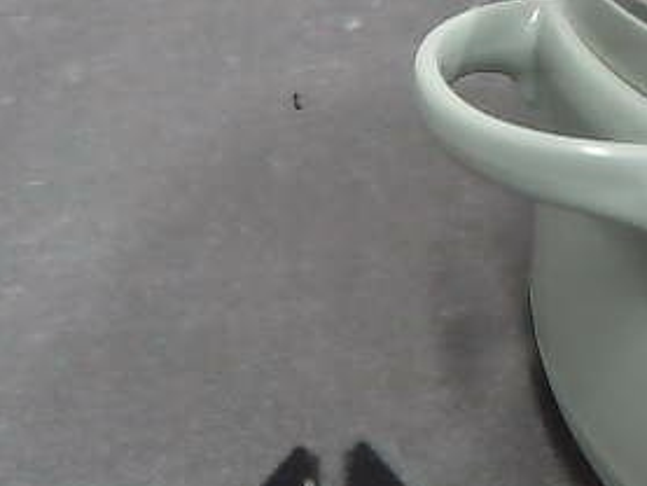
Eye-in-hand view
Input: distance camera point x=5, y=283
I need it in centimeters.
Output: Its depth is about 38.5 cm.
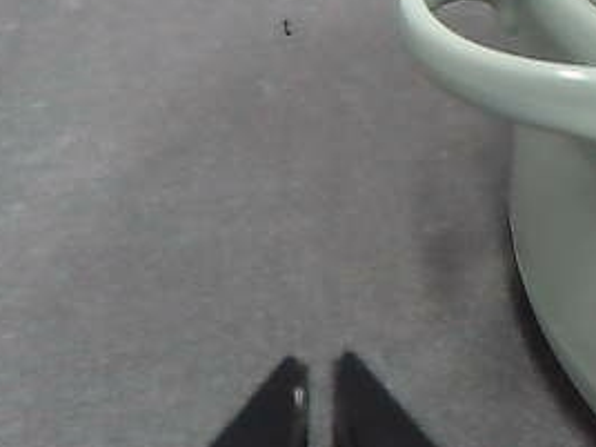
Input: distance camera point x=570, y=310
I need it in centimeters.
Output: Its depth is about 24.0 cm.
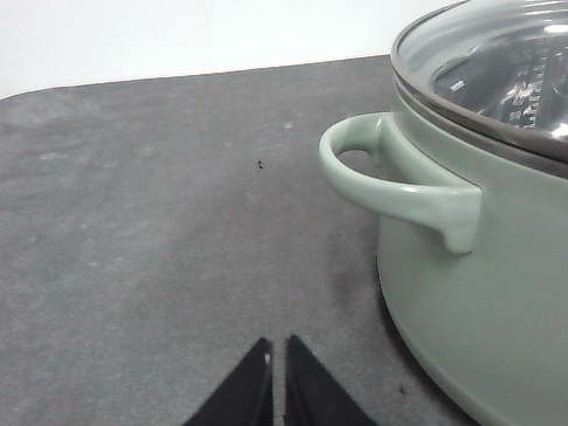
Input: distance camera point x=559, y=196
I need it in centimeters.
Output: Its depth is about 14.8 cm.
